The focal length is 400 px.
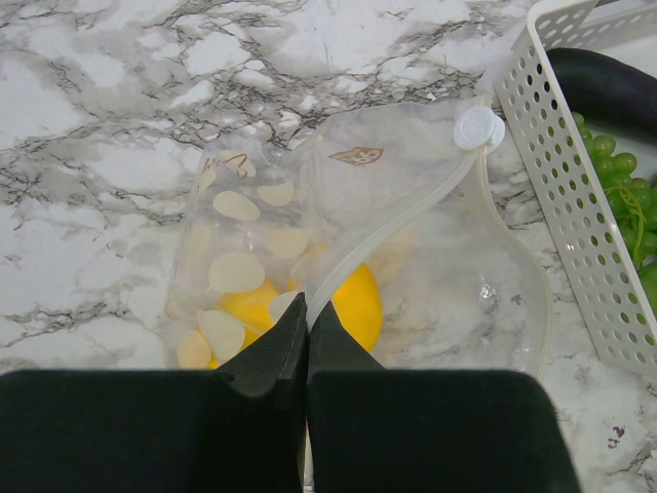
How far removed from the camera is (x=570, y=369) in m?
0.339

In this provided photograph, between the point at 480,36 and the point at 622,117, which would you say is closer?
the point at 622,117

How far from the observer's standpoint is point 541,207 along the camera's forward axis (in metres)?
0.352

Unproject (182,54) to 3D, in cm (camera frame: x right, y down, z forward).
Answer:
(-13.8, -18.1, 36.7)

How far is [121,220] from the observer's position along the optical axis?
34.5 centimetres

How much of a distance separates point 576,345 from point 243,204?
309 millimetres

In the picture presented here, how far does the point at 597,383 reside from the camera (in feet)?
1.108

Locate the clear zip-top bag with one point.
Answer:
(411, 236)

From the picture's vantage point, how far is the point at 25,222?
0.343m

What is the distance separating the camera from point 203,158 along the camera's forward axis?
35.4cm

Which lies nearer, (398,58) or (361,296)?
(361,296)

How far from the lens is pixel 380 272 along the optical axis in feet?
1.133

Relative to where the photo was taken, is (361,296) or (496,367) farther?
(496,367)

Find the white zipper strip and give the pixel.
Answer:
(390,220)

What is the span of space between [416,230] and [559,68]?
0.174 metres

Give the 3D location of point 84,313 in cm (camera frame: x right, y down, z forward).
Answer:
(-20.7, 5.2, 33.4)

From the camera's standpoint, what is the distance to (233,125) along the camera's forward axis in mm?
359

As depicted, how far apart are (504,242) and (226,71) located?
0.294 metres

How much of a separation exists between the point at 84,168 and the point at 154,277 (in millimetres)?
117
